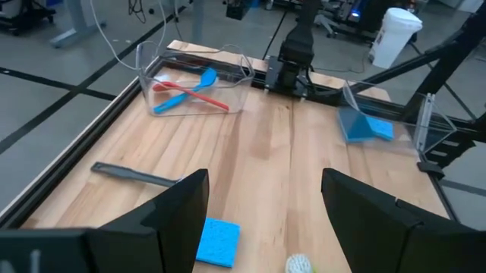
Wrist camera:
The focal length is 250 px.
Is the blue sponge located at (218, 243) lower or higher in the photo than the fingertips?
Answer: In the photo, the blue sponge located at (218, 243) appears lower than the fingertips.
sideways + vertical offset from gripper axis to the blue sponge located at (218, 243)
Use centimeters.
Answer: It's 5.0 cm to the left and 21.4 cm down.
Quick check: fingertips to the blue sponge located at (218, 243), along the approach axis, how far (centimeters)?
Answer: Around 19.1 cm forward.
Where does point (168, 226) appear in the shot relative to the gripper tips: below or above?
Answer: In the shot, point (168, 226) is below the gripper tips.
